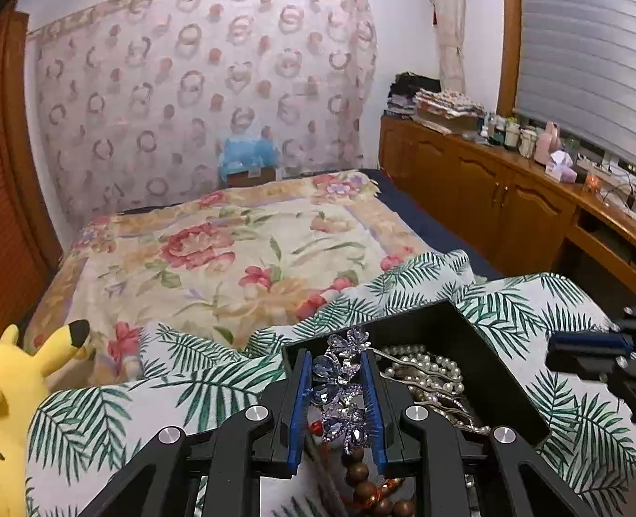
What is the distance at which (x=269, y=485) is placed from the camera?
14.0cm

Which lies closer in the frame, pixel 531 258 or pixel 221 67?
pixel 531 258

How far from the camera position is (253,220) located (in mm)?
1028

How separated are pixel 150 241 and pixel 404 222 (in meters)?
0.940

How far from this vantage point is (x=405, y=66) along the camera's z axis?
5.693ft

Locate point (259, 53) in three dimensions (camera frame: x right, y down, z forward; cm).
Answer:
(-38.3, -129.5, 146.7)

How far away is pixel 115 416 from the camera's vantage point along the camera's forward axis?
0.552ft

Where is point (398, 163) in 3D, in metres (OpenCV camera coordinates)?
(0.557, -0.682, 1.916)

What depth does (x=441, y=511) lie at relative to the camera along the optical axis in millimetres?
38

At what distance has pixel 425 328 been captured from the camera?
203 mm

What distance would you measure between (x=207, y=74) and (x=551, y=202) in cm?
194.4

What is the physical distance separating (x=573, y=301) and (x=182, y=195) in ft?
6.611

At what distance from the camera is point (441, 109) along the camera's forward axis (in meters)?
1.372

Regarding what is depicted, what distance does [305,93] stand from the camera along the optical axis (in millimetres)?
1697

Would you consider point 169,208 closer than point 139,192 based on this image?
Yes

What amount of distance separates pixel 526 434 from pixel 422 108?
1.819m

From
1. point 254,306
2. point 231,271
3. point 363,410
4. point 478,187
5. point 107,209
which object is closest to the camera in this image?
point 363,410

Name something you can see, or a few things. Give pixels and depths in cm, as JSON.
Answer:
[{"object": "blue rhinestone hair comb", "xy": [337, 390], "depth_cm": 11.1}]
